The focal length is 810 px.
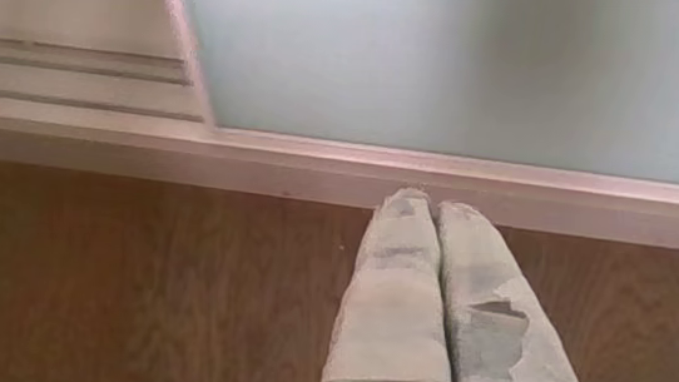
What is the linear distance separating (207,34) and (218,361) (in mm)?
281

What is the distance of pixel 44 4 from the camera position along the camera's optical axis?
81.9 centimetres

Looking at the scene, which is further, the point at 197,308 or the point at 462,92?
the point at 197,308

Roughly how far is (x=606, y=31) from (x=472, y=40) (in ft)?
0.303

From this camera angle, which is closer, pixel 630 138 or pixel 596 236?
pixel 630 138

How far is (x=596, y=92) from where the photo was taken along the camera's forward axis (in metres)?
0.614

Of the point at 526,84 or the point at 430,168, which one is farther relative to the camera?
the point at 430,168

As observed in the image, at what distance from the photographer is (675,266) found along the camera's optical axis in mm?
753

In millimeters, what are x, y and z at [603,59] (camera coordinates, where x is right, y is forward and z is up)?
(191, 585, 94)

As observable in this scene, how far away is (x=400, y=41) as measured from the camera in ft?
1.978

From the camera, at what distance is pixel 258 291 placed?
0.742 meters

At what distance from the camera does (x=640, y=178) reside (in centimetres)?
69.8

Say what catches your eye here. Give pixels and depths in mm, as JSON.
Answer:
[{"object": "wooden floor", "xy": [51, 372], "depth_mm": 703}]

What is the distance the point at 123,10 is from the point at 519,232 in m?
0.443

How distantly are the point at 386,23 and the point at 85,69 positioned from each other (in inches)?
13.18

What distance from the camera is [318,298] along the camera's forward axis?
0.737 meters

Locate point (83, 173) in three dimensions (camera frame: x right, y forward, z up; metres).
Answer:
(-0.251, 0.805, 0.016)

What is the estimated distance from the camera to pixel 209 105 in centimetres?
71.1
